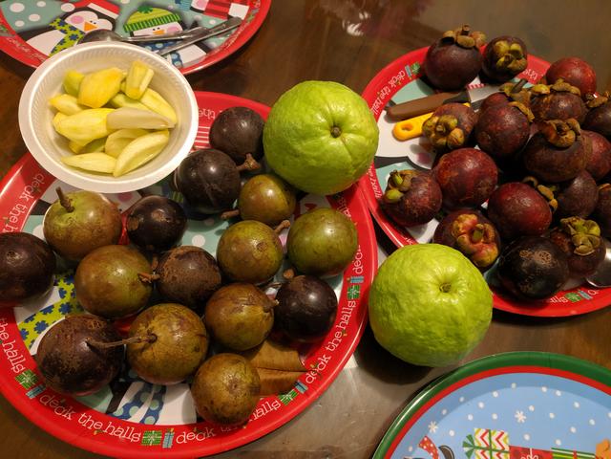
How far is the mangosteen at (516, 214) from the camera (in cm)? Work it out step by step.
Edges: (486, 211), (552, 211)
Actual size ≈ 6.3 cm
Size in pixels = 552 − 486 = 66 px
Focal length ≈ 460 px
Depth = focal length × actual size / size in pixels = 460 × 6.3 / 66 = 43.9 cm
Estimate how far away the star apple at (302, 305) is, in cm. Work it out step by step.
Edges: (306, 275), (306, 342)
Actual size ≈ 5.5 cm
Size in pixels = 342 − 275 = 67 px
Depth = focal length × actual size / size in pixels = 460 × 5.5 / 67 = 37.8 cm
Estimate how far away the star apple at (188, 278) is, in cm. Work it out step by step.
Edges: (155, 281), (222, 281)
Actual size ≈ 5.5 cm
Size in pixels = 222 − 155 = 67 px
Depth = focal length × actual size / size in pixels = 460 × 5.5 / 67 = 37.8 cm
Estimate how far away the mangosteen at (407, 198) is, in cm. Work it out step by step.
Edges: (379, 200), (442, 200)
Actual size ≈ 5.9 cm
Size in pixels = 442 − 379 = 63 px
Depth = focal length × actual size / size in pixels = 460 × 5.9 / 63 = 43.1 cm
